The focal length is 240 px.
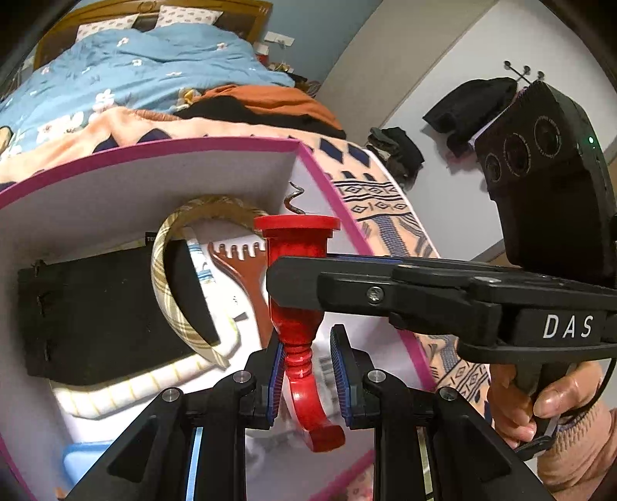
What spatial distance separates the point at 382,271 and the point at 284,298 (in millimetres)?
34

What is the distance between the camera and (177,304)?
16.0 centimetres

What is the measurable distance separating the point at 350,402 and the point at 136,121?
39.1 centimetres

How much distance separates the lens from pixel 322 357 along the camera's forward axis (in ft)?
0.621

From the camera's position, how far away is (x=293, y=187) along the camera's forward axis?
21.2cm

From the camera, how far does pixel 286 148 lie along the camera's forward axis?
187mm

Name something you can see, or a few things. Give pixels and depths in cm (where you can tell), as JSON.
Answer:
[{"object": "red corkscrew", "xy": [295, 331], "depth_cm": 9.5}, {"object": "black pouch", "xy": [96, 308]}]

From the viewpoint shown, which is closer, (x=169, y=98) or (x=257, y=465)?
(x=257, y=465)

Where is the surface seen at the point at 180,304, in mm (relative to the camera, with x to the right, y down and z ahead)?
(-99, 27, 162)

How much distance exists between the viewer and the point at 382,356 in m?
0.173

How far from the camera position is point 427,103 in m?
1.157

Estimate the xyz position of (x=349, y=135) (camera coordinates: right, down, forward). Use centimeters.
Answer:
(34.0, -112.5, 175.4)

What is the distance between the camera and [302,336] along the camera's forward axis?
96 mm

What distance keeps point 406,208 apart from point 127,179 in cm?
46.3

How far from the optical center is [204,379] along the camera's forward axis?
0.510 feet

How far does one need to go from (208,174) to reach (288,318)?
14.3 centimetres

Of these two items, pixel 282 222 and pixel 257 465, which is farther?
pixel 257 465

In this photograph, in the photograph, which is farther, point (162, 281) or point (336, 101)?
point (336, 101)
